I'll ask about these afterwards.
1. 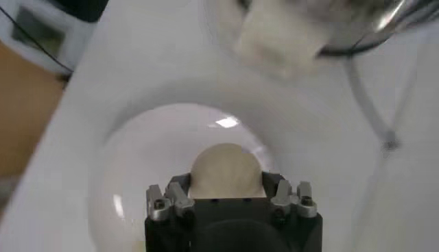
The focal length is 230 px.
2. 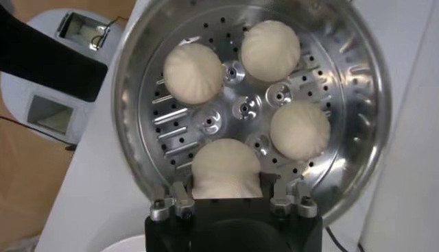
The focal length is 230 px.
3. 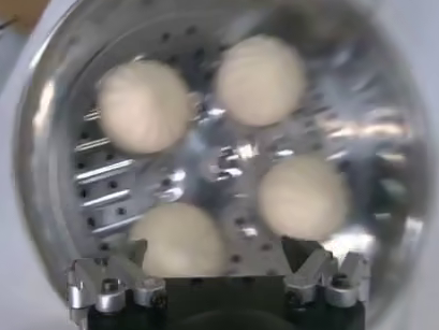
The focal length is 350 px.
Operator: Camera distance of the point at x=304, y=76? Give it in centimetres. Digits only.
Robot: 31.6
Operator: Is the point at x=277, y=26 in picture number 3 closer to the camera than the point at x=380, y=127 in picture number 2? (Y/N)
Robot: N
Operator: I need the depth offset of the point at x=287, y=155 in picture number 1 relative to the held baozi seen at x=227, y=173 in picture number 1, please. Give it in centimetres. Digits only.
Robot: 20.7
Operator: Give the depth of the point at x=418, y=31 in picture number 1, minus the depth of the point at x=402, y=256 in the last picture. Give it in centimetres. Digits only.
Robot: 22.6
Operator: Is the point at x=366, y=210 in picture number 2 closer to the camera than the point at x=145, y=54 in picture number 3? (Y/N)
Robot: N
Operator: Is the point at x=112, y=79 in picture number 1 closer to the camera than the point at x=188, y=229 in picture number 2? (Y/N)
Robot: N
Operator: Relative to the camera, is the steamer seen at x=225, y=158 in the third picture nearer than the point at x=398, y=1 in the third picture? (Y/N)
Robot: Y
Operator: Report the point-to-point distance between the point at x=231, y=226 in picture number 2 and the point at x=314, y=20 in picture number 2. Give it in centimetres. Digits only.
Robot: 26.3
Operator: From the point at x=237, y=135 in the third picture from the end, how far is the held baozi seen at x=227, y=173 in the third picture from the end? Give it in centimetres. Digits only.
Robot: 17.1
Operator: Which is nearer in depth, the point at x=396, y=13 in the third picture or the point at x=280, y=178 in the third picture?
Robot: point at x=280, y=178 in the third picture
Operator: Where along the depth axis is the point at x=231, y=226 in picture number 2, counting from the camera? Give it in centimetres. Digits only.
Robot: 13.3
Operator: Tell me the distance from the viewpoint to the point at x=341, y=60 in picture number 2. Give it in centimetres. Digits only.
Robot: 27.9
